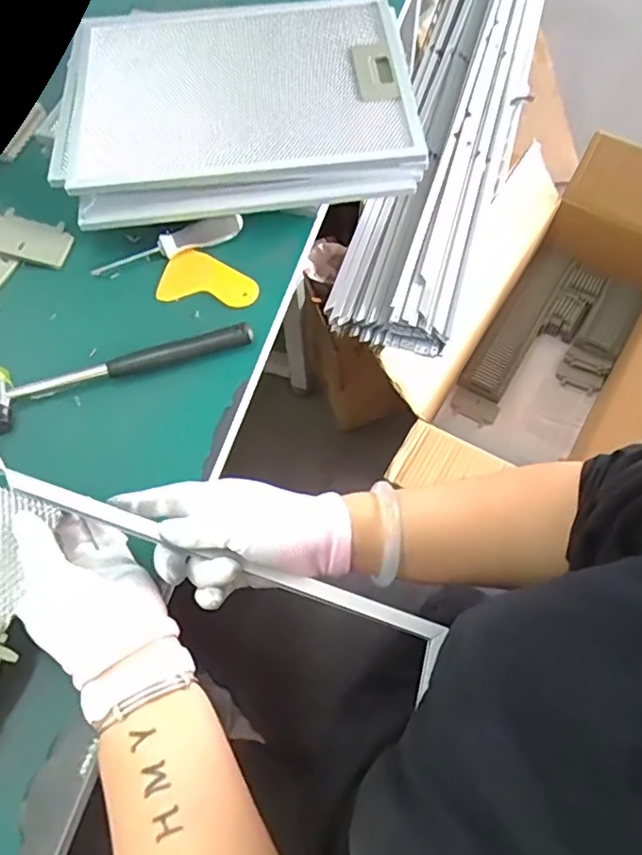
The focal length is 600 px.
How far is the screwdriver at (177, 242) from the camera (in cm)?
61.7
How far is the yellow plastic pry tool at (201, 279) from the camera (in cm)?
60.5
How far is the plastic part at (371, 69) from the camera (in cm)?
62.0
